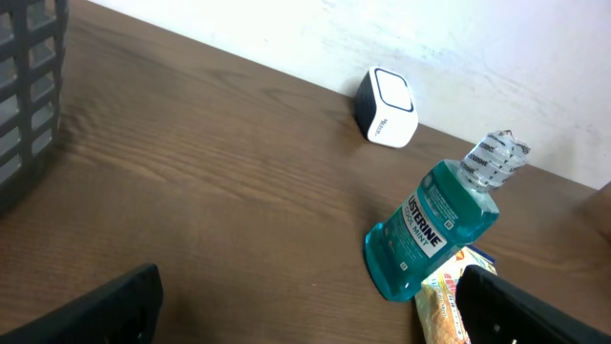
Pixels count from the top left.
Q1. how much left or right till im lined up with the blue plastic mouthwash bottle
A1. 10.8 centimeters to the right

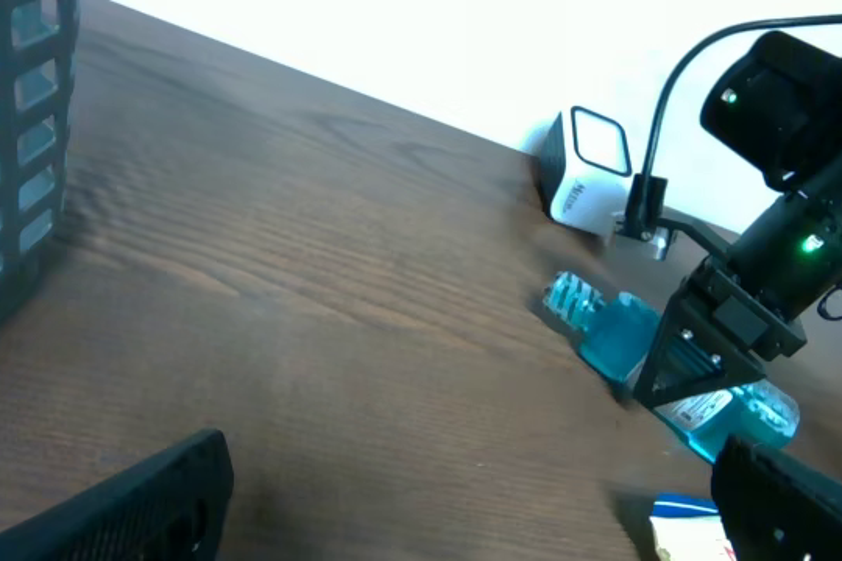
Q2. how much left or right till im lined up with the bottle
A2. 17.5 centimeters to the right

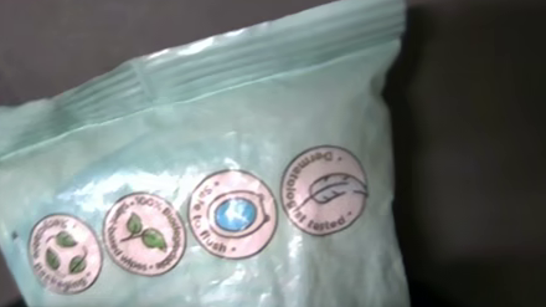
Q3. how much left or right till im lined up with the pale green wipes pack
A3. 0.8 centimeters to the left

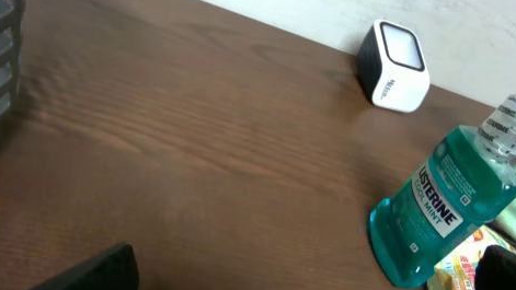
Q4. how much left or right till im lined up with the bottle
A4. 10.9 centimeters to the right

